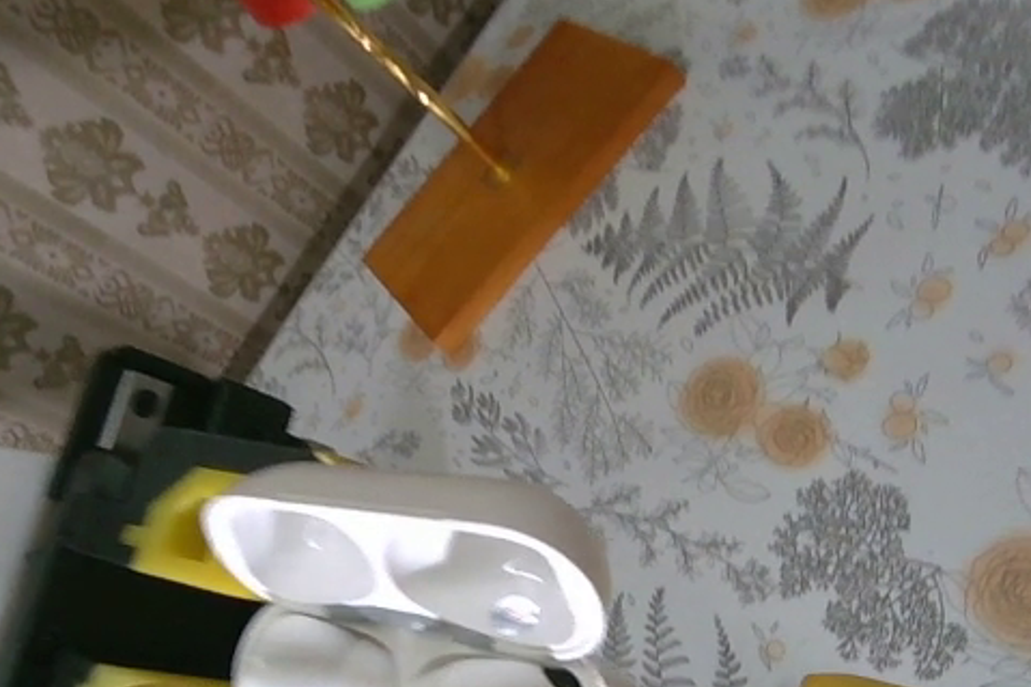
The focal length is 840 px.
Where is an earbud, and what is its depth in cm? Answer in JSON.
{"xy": [315, 675], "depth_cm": 10.9}
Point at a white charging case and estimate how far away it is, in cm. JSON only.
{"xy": [444, 567], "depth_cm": 10.4}
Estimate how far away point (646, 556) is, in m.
0.381
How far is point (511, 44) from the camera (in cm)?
61.7
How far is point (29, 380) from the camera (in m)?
0.631
